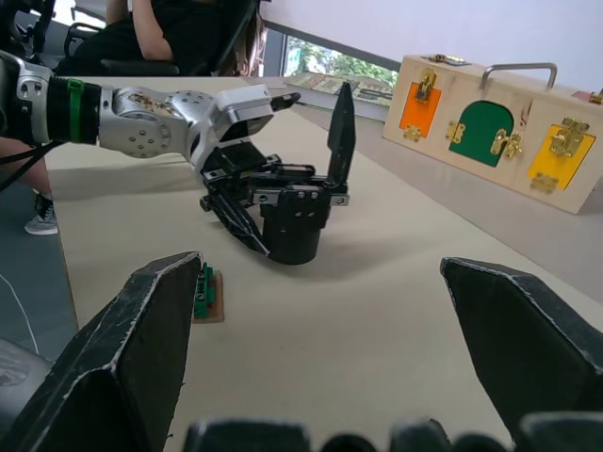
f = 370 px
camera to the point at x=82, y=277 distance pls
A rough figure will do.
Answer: I'd say 27 cm.
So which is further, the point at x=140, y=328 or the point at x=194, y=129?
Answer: The point at x=194, y=129 is further.
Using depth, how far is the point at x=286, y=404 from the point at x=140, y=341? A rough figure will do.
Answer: About 17 cm.
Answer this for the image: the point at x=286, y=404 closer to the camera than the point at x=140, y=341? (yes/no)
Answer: no
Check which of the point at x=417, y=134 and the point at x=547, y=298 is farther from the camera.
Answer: Farther: the point at x=417, y=134
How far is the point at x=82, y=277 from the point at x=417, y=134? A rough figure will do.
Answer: About 49 cm, straight-line.
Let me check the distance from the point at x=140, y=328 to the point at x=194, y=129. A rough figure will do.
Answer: 30 cm
